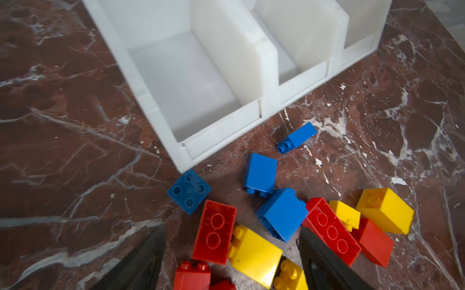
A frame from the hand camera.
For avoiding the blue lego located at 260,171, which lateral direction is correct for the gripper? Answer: left
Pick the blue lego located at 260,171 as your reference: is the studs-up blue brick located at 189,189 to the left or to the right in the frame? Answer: left
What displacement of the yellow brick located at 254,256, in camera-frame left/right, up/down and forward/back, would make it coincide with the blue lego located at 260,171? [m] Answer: right: 0.013 m, up: 0.065 m and forward: 0.041 m
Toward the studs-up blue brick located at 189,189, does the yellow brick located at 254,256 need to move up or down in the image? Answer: up
